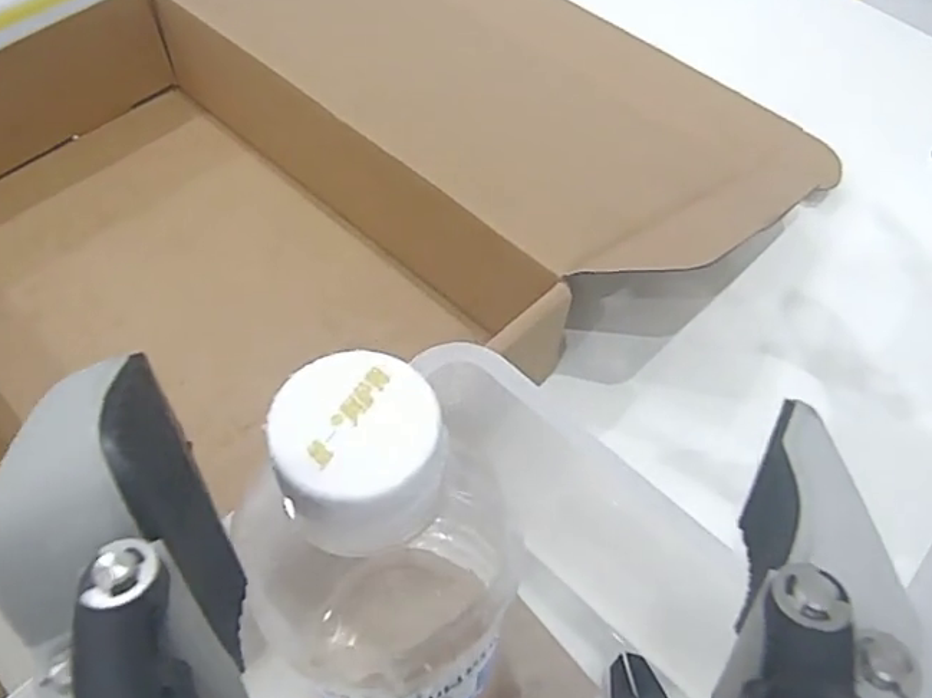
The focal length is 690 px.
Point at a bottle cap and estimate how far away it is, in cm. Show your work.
Position in the image: (355, 444)
Edges: (334, 354), (384, 553)
Size in the image = sqrt((384 - 334)^2 + (553 - 354)^2) = 205 px
True size ≈ 3.6 cm
Distance from the camera = focal length * true size / size in the image = 690 * 3.6 / 205 = 12.1 cm
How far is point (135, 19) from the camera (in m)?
0.39
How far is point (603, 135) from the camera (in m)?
0.40
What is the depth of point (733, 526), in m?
0.30
